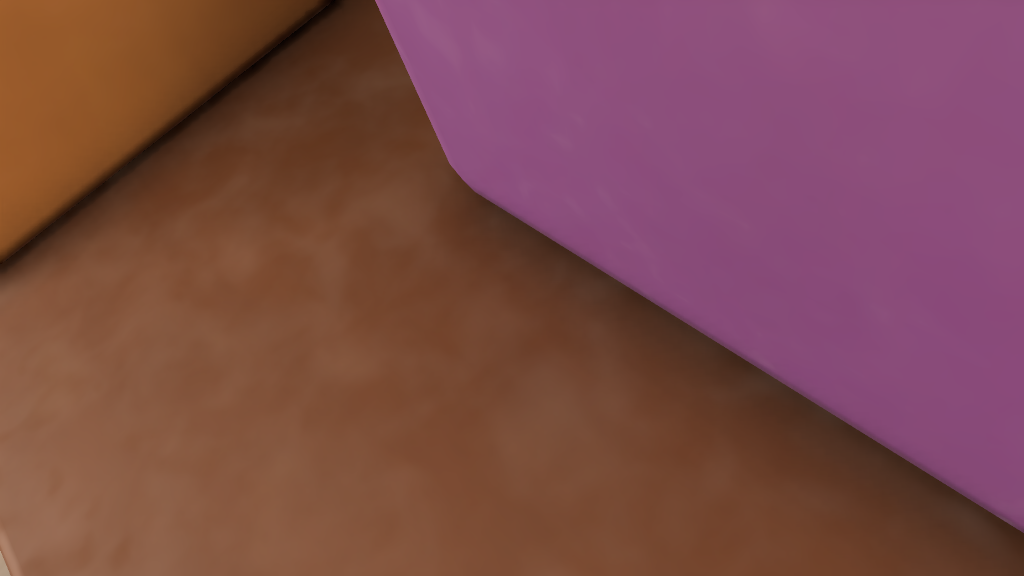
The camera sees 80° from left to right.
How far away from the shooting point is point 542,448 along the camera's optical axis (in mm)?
281

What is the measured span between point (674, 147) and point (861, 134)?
5.8 centimetres

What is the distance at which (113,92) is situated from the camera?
16.72 inches

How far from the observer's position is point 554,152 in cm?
23.8

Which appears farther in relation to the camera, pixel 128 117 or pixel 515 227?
pixel 128 117

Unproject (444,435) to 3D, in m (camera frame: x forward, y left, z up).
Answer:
(0.295, 0.033, -0.072)

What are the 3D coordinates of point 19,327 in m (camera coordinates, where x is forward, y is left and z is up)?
(0.400, 0.325, -0.026)

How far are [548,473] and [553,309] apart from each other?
0.084 metres

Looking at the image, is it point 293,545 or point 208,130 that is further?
point 208,130

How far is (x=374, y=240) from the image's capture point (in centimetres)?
36.9

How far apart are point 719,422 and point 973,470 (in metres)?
0.092

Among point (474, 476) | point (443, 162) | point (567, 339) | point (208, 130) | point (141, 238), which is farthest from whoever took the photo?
point (208, 130)

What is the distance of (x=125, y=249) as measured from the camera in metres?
0.416

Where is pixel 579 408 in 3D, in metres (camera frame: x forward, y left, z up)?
(0.286, -0.032, -0.057)

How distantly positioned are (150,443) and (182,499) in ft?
0.141

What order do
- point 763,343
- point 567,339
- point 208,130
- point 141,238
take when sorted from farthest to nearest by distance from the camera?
point 208,130
point 141,238
point 567,339
point 763,343

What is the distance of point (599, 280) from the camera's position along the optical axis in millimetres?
320

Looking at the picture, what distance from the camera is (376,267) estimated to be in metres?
0.358

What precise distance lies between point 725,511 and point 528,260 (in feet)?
0.520

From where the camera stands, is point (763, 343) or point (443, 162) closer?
point (763, 343)

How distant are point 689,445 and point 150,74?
43.8 centimetres

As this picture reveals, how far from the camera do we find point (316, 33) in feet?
1.637

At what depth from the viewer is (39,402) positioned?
36.3cm
